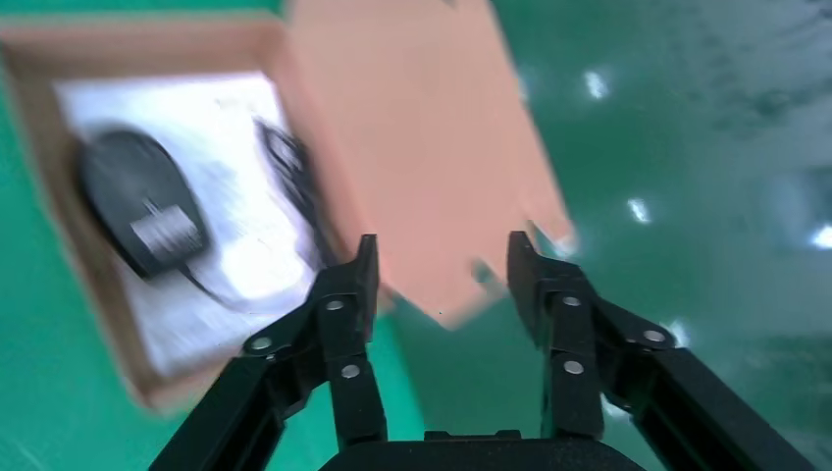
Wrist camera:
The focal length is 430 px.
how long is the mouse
Tip to tip, the mouse measures about 10.4 cm.
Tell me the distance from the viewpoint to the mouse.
Relative to the camera, the mouse sits at a depth of 29.1 cm.
